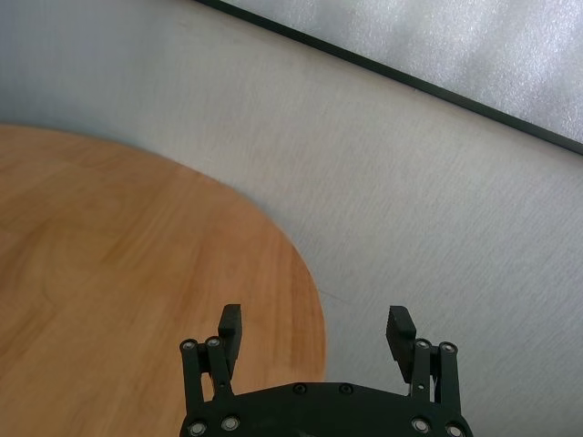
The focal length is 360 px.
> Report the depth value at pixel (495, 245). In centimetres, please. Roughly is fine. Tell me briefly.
Pixel (495, 245) is at a depth of 51 cm.
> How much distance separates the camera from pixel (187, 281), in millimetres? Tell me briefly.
Measured from the camera, pixel (187, 281) is 366 mm away.
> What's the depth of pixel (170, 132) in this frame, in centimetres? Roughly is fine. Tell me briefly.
The camera sees pixel (170, 132) at a depth of 58 cm.
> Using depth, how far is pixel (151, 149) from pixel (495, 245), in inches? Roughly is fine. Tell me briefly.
The distance from pixel (151, 149) to pixel (495, 245) is 22 in.
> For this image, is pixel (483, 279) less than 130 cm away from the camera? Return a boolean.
true
